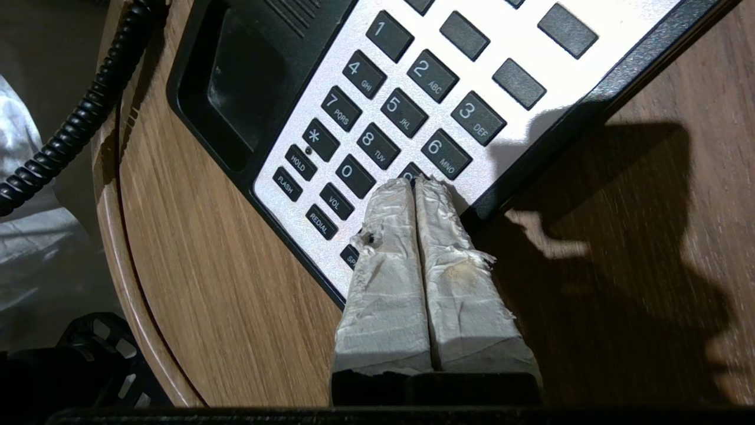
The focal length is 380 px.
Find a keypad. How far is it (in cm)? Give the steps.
Location: (402, 111)
Edge pixels: (387, 97), (419, 127)
Apparent span = √((419 − 387)² + (127 − 97)²) = 44 px
Physical span ≈ 1.4 cm
Depth = focal length × physical span / apparent span = 380 × 1.4 / 44 = 12.1 cm
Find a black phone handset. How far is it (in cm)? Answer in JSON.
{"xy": [108, 81], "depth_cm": 21.3}
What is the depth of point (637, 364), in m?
0.142
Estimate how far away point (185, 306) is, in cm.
24.1
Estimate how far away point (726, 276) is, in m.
0.127
